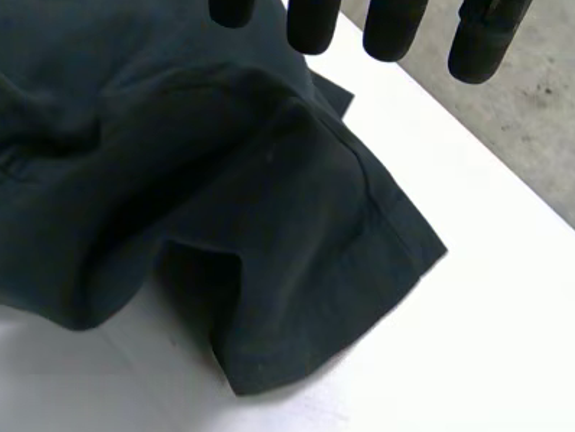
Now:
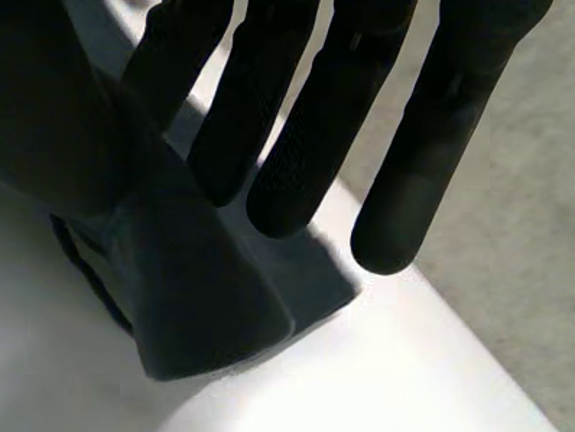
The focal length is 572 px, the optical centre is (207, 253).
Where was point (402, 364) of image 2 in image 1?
[535, 302]
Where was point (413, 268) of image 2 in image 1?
[530, 188]
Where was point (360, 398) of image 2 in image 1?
[495, 346]
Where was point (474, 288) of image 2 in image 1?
out of view
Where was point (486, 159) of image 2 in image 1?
out of view
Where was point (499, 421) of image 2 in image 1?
out of view
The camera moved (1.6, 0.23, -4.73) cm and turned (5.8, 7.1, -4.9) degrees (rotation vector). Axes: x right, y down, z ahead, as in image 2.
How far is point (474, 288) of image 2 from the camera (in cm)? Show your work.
Match in image 1: out of view, so can't triangulate
Depth ≈ 65.0 cm
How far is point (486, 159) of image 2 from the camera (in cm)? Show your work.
Match in image 1: out of view, so can't triangulate
Depth ≈ 62.2 cm
